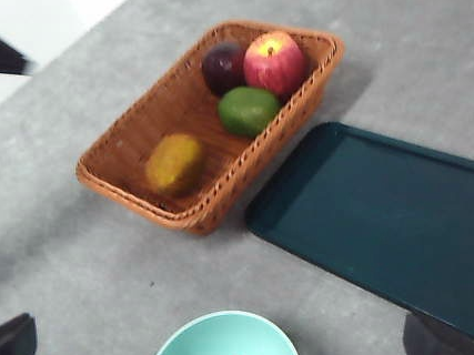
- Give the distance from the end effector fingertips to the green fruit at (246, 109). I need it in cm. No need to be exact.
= 43
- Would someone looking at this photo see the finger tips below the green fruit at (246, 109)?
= yes
